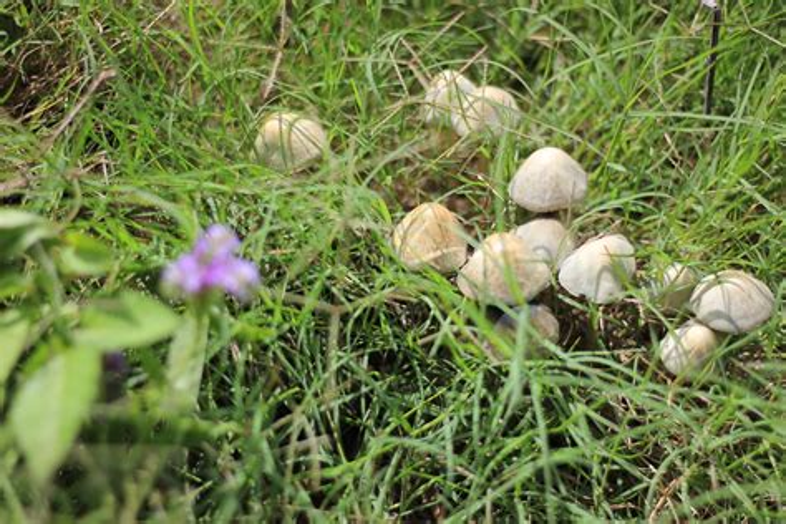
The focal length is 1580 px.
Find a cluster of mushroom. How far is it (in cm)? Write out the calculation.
Position in the image: (538, 236)
Edges: (269, 116), (747, 330)
Size in pixels = sqrt((747 - 269)^2 + (330 - 116)^2) = 524 px
Real size ≈ 22.9 cm
Distance from the camera = focal length * real size / size in pixels = 1580 * 22.9 / 524 = 69.0 cm
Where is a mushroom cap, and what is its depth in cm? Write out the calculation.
Position in the image: (503, 271)
Edges: (458, 276), (548, 269)
Size in pixels = sqrt((548 - 458)^2 + (276 - 269)^2) = 90 px
Real size ≈ 3.8 cm
Distance from the camera = focal length * real size / size in pixels = 1580 * 3.8 / 90 = 66.7 cm
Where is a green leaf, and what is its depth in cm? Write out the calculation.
Position in the image: (55, 408)
Edges: (30, 471), (82, 349)
Size in pixels = sqrt((82 - 30)^2 + (471 - 349)^2) = 133 px
Real size ≈ 4.3 cm
Distance from the camera = focal length * real size / size in pixels = 1580 * 4.3 / 133 = 51.1 cm
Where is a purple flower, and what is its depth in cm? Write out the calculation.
Position in the image: (213, 267)
Edges: (163, 274), (251, 262)
Size in pixels = sqrt((251 - 163)^2 + (274 - 262)^2) = 89 px
Real size ≈ 3.2 cm
Distance from the camera = focal length * real size / size in pixels = 1580 * 3.2 / 89 = 56.8 cm
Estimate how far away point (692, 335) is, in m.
0.677
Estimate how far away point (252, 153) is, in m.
0.747
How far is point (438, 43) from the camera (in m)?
0.840
